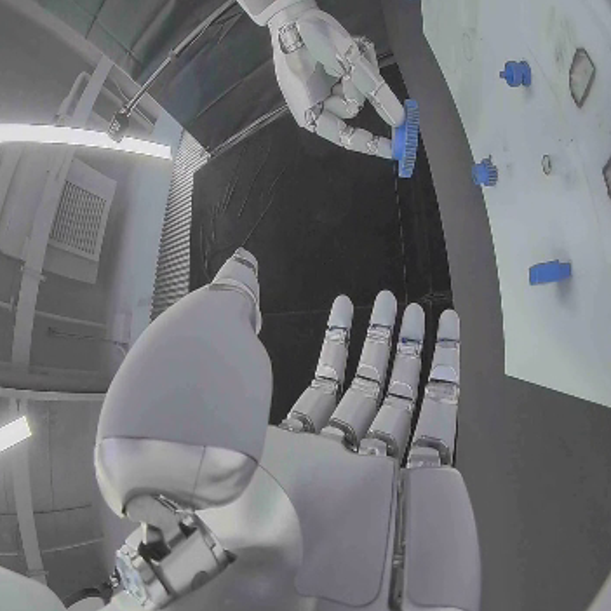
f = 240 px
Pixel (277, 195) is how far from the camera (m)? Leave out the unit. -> 1.0
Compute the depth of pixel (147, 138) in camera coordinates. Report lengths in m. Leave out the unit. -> 1.8
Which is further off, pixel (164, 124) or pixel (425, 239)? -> pixel (164, 124)
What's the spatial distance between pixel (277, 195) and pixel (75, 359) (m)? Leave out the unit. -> 2.1
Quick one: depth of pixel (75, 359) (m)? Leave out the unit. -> 1.5
